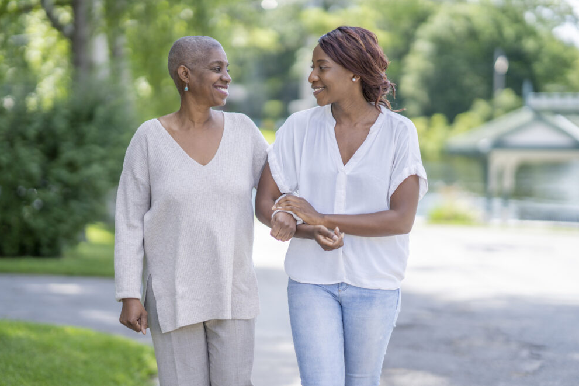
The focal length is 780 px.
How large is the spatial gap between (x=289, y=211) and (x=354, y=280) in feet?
1.21

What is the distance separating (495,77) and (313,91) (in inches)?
2024

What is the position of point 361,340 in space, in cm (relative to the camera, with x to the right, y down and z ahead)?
(28, 57, 301)

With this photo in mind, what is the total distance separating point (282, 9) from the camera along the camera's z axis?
61.8 m

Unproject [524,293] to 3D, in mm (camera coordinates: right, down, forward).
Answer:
(2986, 1278, 9920)

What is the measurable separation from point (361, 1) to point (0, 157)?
44.1 meters

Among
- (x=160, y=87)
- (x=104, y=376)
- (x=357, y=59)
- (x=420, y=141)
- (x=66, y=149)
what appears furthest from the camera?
(x=420, y=141)

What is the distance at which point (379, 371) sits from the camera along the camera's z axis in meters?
3.13

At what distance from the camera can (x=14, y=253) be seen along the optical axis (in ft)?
39.5

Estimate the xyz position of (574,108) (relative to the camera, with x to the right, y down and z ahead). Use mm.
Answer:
(12097, -3594, 33110)

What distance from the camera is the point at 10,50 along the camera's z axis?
1380cm

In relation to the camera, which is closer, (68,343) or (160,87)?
(68,343)

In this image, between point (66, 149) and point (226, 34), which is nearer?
point (66, 149)

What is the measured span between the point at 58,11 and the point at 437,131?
124 ft

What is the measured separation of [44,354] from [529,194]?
3112cm

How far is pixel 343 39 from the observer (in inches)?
116

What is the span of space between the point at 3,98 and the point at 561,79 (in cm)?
4601

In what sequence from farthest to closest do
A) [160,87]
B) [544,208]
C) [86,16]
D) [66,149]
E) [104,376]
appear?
[544,208] > [160,87] > [86,16] > [66,149] > [104,376]

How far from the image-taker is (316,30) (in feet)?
117

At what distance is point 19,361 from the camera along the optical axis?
16.4 ft

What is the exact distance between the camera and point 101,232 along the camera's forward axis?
18.2 metres

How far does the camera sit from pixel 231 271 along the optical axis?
3.07 metres
